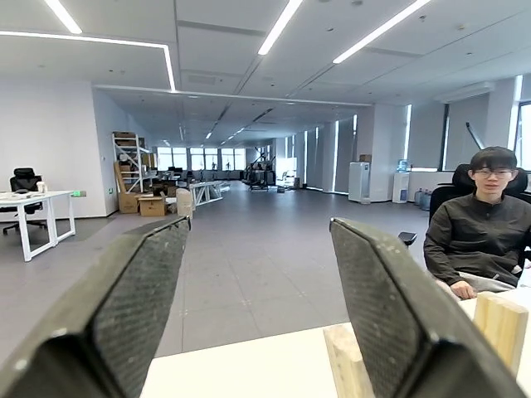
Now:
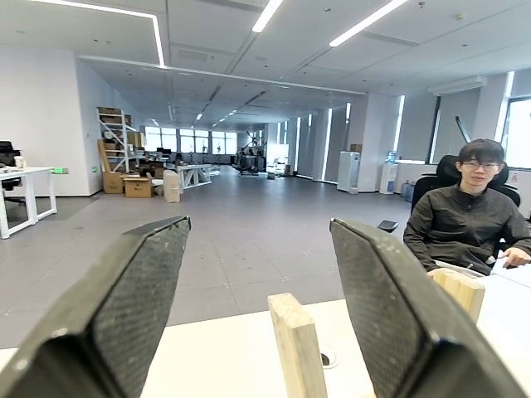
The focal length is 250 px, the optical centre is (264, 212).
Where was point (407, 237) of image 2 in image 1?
[427, 248]
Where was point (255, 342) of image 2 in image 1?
[288, 364]
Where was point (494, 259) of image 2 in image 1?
[521, 269]
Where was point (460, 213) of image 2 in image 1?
[479, 222]
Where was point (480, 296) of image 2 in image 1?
[525, 321]
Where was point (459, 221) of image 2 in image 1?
[479, 230]
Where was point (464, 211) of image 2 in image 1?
[483, 219]
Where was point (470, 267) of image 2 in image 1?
[496, 278]
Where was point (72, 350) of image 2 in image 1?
on the gripper
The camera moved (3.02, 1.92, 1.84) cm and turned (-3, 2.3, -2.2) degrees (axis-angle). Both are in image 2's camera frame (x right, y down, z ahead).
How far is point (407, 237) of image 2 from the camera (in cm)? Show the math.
In image 1: (427, 248)
Lens distortion: small
Corrected for the turn = (427, 248) rotated by (3, -2.3, 2.2) degrees = (411, 240)
Parallax in x = 411 - 407 = 4 px, too small to triangulate
Estimated depth ~ 139.5 cm
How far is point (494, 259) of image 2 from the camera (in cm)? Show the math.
In image 1: (521, 269)
Lens distortion: small
Corrected for the turn = (521, 269) rotated by (3, -2.3, 2.2) degrees = (497, 263)
Parallax in y = 263 - 259 = 4 px, too small to triangulate
Estimated depth ~ 119.8 cm
